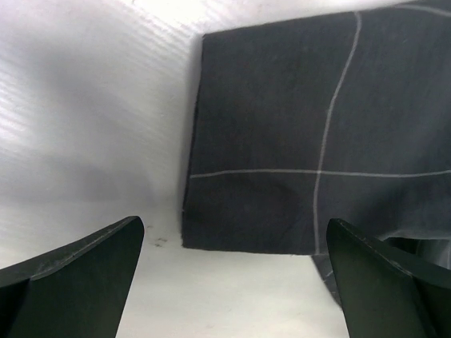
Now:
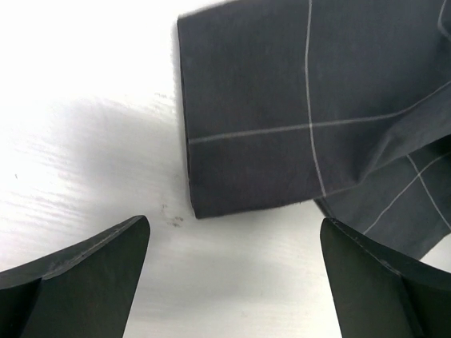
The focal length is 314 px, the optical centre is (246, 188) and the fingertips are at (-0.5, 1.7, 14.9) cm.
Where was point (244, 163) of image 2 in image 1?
[244, 201]
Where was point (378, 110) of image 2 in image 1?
[387, 169]
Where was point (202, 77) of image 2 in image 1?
[219, 111]
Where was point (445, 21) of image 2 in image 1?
out of view
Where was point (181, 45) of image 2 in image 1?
[203, 71]
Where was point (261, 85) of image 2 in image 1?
[279, 125]
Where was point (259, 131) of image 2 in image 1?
[265, 170]
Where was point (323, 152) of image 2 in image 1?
[325, 202]
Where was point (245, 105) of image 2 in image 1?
[258, 144]
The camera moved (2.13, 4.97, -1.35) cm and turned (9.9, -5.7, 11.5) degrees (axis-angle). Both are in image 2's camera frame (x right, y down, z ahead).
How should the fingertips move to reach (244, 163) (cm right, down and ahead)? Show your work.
Same point in image 1: (244, 201)
Lens distortion: small
With the camera's turn undone = (244, 201) rotated by (-9.9, 5.7, -11.5) degrees = (284, 253)
Disparity in y = 253 - 163 = 90 px
Pixels from centre = 253 - 188 = 65 px
Depth = (focal length * move down - pixels from centre * move ahead) / disparity = (314 * 4.97 - 65 * (-1.35)) / 90 = (1560.58 - (-87.75)) / 90 = 1648.33 / 90 = 18.3 cm
Right of the camera = (x - centre x) * depth / focal length = (244 - 246) * 18.3 / 314 = -0.1 cm
Down from the camera = (y - centre y) * depth / focal length = (163 - 188) * 18.3 / 314 = -1.5 cm
Offset = (right, down, depth) - fingertips = (-0.1, -1.5, 18.3) - (-0.5, 1.7, 14.9) = (0.4, -3.2, 3.4) cm
If I closed now, would that point be between the fingertips? no
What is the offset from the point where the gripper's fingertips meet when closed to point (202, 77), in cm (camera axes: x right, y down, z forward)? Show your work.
Same point in image 1: (219, 111)
Lens distortion: small
With the camera's turn undone = (219, 111) rotated by (-9.9, 5.7, -11.5) degrees = (241, 170)
Disparity in y = 170 - 77 = 93 px
Pixels from centre = 170 - 188 = -18 px
Depth = (focal length * move down - pixels from centre * move ahead) / disparity = (314 * 4.97 - (-18) * (-1.35)) / 93 = (1560.58 - 24.3) / 93 = 1536.28 / 93 = 16.5 cm
Right of the camera = (x - centre x) * depth / focal length = (202 - 246) * 16.5 / 314 = -2.3 cm
Down from the camera = (y - centre y) * depth / focal length = (77 - 188) * 16.5 / 314 = -5.8 cm
Offset = (right, down, depth) - fingertips = (-2.3, -5.8, 16.5) - (-0.5, 1.7, 14.9) = (-1.8, -7.5, 1.6) cm
If I closed now, would that point be between the fingertips? no
